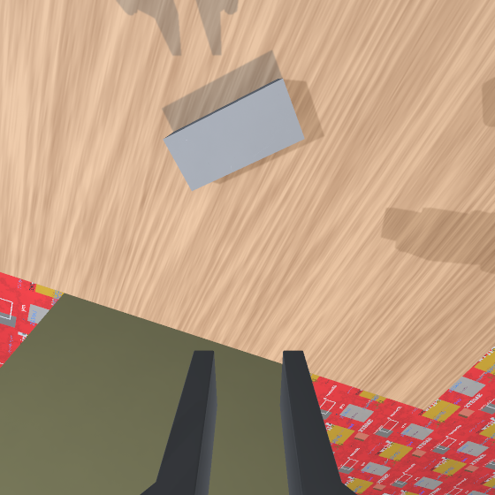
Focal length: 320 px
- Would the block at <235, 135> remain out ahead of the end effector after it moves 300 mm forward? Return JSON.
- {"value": false}
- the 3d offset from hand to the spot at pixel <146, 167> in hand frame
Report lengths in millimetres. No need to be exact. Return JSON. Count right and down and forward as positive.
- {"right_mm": -93, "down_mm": -23, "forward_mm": 221}
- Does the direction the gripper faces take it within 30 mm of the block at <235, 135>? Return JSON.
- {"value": false}
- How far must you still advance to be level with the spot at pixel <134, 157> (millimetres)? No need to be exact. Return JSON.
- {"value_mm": 221}
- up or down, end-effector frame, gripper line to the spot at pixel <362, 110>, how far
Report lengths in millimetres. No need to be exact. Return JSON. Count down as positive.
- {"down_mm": -72}
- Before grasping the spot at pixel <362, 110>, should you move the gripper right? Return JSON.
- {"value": true}
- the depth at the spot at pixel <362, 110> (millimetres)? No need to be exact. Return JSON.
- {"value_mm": 271}
